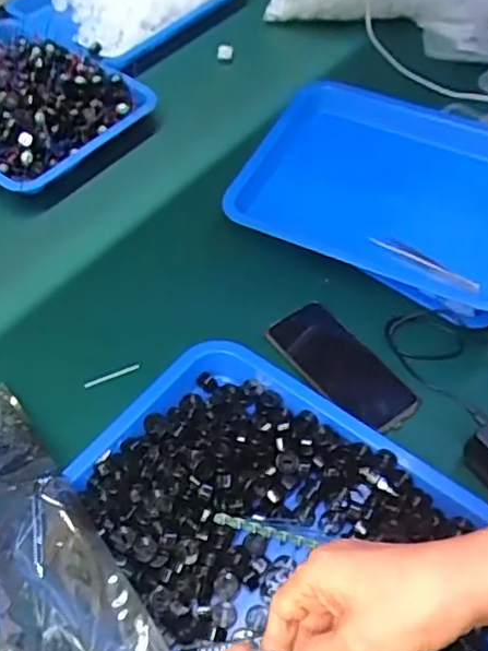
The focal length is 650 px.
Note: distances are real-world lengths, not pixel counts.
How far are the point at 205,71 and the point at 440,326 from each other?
1.644ft

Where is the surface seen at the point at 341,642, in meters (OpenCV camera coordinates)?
(0.051, 0.166, 0.332)

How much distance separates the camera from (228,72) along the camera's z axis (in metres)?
0.95

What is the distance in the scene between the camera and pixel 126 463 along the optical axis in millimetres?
577

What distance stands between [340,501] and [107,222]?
56.7cm

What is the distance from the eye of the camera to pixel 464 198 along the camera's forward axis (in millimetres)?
793

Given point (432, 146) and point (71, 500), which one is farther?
point (432, 146)

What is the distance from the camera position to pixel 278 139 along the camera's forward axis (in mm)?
777

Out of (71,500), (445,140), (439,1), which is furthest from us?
(439,1)

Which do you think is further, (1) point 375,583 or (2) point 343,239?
(2) point 343,239

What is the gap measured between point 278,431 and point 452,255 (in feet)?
1.13

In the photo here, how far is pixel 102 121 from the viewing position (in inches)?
33.09

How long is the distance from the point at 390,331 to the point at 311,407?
14.7 cm

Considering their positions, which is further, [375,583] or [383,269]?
[383,269]

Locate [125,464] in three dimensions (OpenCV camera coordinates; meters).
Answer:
(-0.108, 0.127, 0.577)

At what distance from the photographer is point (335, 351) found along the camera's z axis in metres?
0.70

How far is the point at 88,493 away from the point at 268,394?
0.650 ft

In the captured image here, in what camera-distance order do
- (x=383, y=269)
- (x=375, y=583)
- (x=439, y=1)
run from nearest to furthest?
1. (x=375, y=583)
2. (x=383, y=269)
3. (x=439, y=1)

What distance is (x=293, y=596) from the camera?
0.36 m

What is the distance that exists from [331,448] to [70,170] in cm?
48.6

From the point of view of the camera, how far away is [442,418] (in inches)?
25.58

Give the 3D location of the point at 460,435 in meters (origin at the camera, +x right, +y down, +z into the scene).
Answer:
(0.211, 0.108, 0.642)

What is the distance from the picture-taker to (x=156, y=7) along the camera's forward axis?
3.155ft
